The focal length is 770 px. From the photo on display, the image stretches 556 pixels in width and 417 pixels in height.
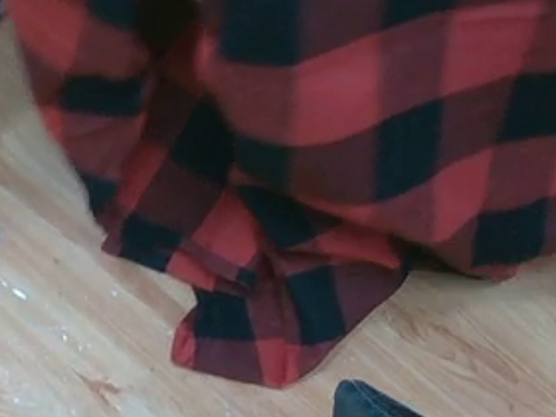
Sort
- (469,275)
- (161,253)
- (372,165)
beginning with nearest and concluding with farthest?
1. (372,165)
2. (161,253)
3. (469,275)

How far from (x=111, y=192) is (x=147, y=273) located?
5.6 cm

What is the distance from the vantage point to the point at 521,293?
19.85 inches

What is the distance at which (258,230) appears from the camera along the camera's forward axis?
0.437 m

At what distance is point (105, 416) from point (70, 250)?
10.7 cm

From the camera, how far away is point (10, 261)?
1.407ft

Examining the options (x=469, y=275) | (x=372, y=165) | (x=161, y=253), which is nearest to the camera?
(x=372, y=165)

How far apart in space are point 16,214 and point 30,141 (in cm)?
6.0

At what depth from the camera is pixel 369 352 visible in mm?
450

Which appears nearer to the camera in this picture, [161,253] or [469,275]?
[161,253]

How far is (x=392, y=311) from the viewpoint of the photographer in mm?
472

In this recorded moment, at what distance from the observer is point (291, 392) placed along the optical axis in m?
0.423

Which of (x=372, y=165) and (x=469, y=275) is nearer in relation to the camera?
(x=372, y=165)

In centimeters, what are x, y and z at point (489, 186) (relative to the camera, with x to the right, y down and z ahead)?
(10.6, -1.0, 42.2)

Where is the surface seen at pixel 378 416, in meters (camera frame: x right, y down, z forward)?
(0.016, 0.034, 0.126)

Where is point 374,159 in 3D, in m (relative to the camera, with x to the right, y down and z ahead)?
(0.043, -0.022, 0.371)

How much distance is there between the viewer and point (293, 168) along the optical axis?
0.367 metres

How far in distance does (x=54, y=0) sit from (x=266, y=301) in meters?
0.203

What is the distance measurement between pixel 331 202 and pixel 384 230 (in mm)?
42

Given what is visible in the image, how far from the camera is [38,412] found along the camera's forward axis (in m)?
0.378

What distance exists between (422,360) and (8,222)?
256 mm

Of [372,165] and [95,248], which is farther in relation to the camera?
[95,248]

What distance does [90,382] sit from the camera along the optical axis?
1.299 ft
